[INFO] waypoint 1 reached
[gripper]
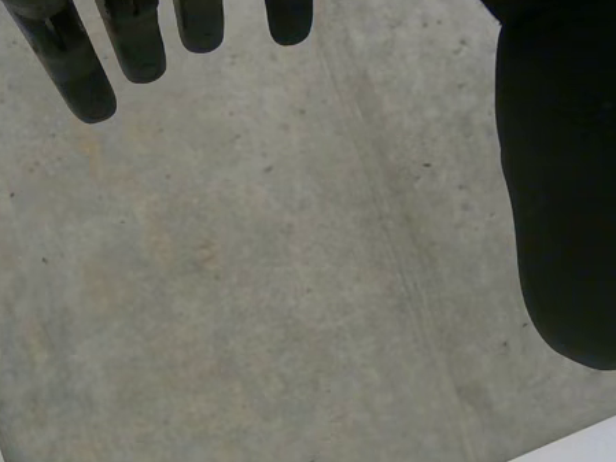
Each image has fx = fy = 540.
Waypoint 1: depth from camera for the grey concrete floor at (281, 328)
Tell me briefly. It's 71.1 centimetres away.
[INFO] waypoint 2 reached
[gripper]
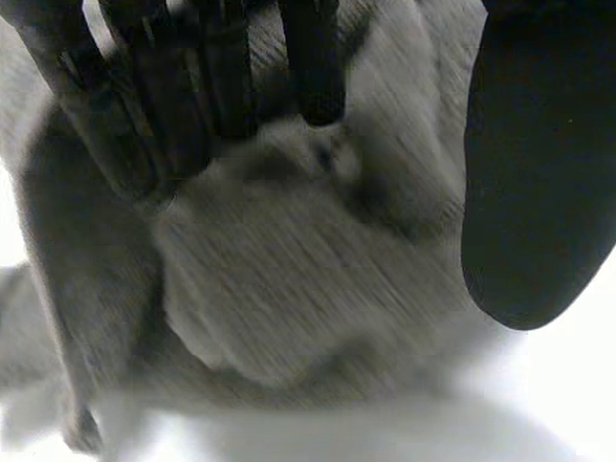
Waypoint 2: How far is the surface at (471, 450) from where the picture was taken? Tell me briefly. Somewhere near 28.9 centimetres.
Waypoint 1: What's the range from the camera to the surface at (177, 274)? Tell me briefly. Its depth is about 70.0 centimetres.
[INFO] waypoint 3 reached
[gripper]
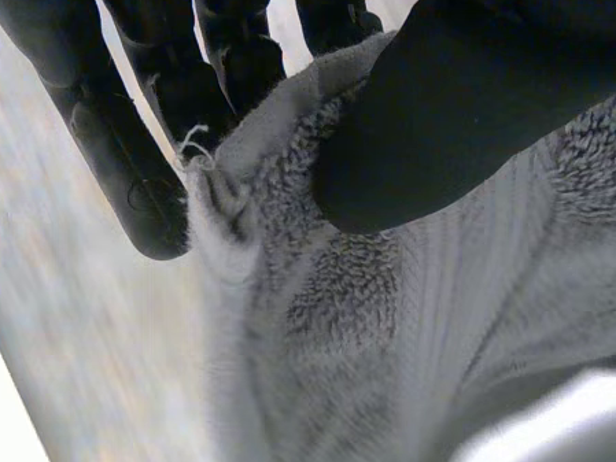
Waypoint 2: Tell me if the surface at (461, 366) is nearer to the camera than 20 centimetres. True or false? false
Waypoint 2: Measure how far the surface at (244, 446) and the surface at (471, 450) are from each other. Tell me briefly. The distance is about 13.1 centimetres.
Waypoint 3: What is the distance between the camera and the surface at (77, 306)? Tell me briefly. About 59.4 centimetres from the camera.
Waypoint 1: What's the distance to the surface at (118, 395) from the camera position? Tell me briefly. Somewhere near 68.2 centimetres.
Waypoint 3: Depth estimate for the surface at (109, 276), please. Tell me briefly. Looks like 59.8 centimetres.
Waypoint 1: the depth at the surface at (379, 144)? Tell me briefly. That's 74.3 centimetres.
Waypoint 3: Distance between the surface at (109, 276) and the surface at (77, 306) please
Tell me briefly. It comes to 4.8 centimetres.
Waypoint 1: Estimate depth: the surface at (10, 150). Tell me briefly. Close to 68.8 centimetres.
